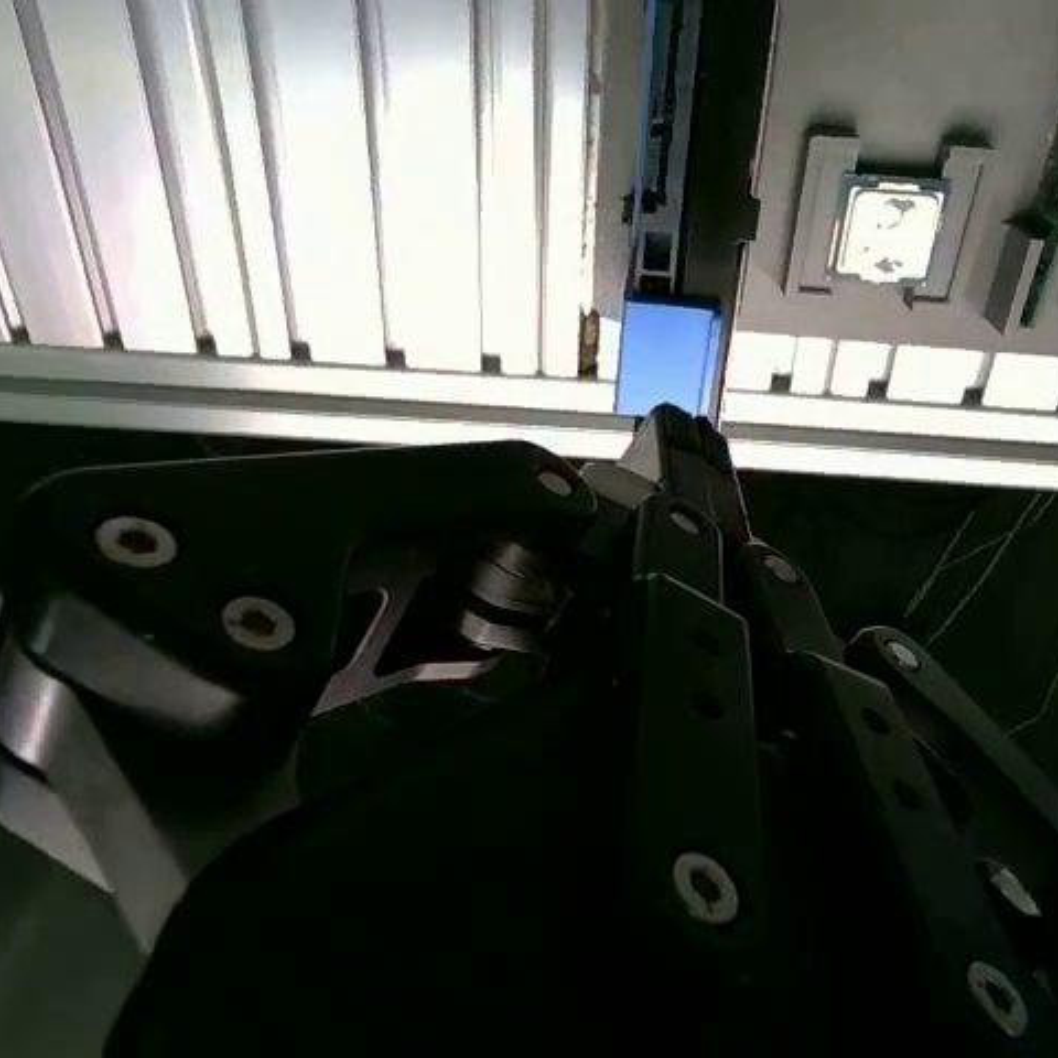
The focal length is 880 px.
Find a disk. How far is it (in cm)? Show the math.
Location: (668, 355)
Opposite edges: (621, 353), (717, 362)
Size in pixels = sqrt((717 - 621)^2 + (362 - 353)^2) = 96 px
Physical size: about 2.1 cm
Distance = focal length * physical size / size in pixels = 880 * 2.1 / 96 = 19.2 cm
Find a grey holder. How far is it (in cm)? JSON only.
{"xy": [900, 91], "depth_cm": 28.9}
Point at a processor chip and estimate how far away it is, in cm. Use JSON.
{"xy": [882, 228], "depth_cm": 30.3}
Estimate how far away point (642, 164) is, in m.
0.17
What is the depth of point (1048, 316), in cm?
32.7
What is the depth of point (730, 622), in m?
0.10
